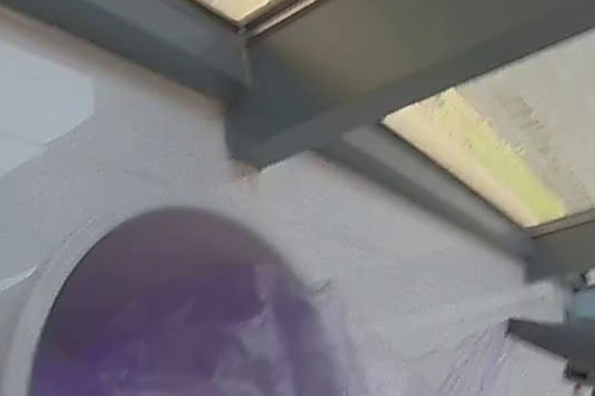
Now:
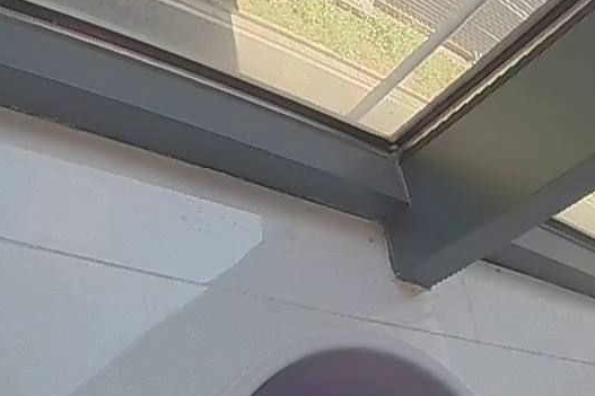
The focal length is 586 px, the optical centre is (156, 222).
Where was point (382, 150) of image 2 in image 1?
[229, 32]
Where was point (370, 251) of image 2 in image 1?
[208, 127]
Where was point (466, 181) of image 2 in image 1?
[307, 73]
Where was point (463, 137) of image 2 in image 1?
[307, 32]
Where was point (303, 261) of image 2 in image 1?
[142, 131]
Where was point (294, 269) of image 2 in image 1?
[132, 137]
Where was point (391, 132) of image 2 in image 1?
[239, 17]
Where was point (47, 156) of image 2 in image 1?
out of view
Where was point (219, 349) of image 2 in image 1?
[53, 211]
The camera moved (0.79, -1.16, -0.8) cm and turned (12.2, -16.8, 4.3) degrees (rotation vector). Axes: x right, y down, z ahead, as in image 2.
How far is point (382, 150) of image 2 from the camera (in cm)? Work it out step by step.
Match in image 1: (229, 32)
Lens distortion: too large to triangulate
Depth: about 68.1 cm
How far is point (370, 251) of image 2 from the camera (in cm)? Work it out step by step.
Match in image 1: (208, 127)
Lens distortion: too large to triangulate
Depth: about 66.0 cm
